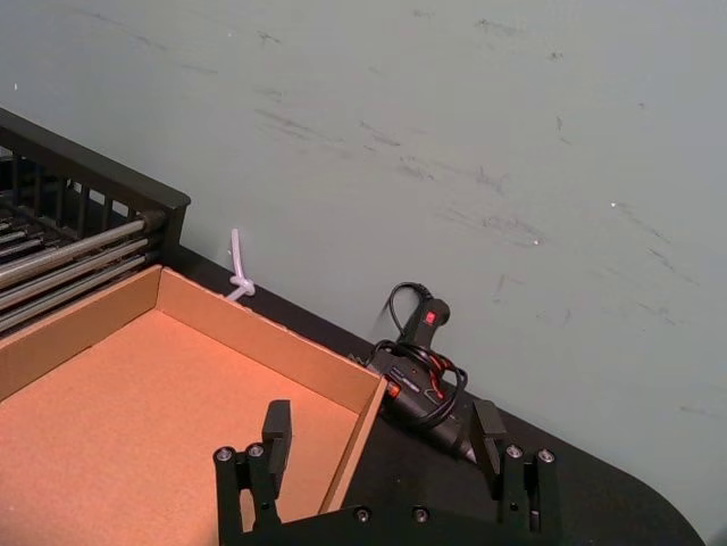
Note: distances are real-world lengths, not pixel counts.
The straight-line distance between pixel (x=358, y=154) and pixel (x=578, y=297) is 218 millimeters.
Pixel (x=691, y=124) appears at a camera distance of 305 millimeters.
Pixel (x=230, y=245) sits 446 millimeters from the camera.
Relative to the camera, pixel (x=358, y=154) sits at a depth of 378 millimeters.
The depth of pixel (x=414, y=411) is 332 millimeters.
